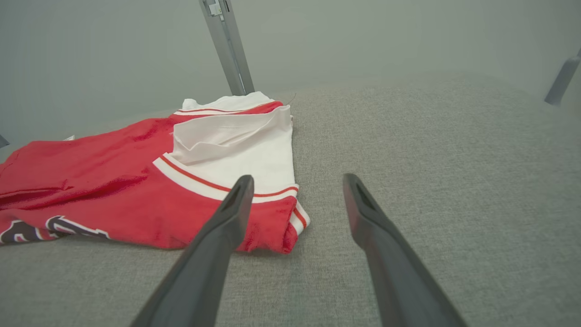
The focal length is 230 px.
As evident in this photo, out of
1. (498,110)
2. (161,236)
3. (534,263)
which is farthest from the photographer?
(498,110)

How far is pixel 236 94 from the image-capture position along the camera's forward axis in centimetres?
66.6

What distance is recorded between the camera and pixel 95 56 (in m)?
0.586

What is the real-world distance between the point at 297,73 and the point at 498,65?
53.5cm

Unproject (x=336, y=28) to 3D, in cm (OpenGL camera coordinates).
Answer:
(11.4, 33.2, -54.6)

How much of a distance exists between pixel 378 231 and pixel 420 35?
0.647m

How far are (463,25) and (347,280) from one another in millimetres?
671

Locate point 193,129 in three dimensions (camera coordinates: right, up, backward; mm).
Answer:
(-100, 35, -231)

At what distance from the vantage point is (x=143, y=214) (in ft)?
0.625

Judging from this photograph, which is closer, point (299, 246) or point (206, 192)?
point (299, 246)

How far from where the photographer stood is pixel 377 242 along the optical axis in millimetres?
74

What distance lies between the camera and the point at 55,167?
27.5 cm

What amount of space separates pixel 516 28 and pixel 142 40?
932 millimetres

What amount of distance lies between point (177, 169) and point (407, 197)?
0.696 feet

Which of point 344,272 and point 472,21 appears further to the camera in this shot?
point 472,21

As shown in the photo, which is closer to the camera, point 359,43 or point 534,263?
point 534,263

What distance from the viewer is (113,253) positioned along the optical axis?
0.177m

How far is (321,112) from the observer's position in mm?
290

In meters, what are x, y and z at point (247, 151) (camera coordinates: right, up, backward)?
(-0.045, 0.013, -0.238)

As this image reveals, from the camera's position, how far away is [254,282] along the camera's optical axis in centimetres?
14.8

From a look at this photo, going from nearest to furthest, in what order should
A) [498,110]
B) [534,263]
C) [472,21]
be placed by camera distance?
[534,263]
[498,110]
[472,21]

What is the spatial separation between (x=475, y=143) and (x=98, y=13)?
79.9 cm

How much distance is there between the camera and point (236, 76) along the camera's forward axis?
0.630 metres
